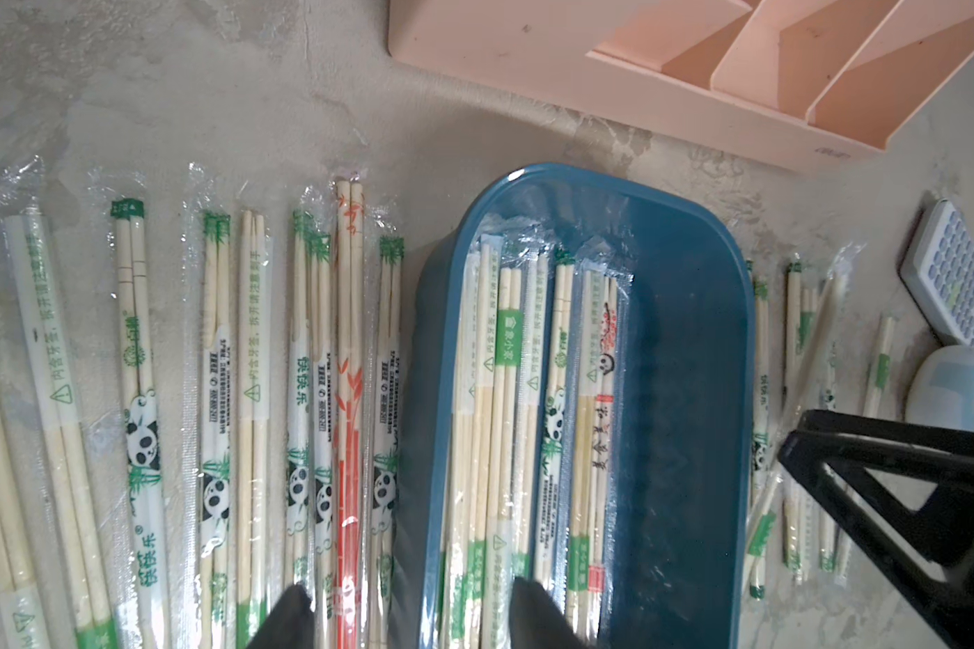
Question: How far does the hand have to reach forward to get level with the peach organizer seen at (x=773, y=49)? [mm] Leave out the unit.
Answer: 256

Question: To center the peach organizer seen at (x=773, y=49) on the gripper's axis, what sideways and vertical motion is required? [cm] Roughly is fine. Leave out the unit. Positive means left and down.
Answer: (-21, -11)

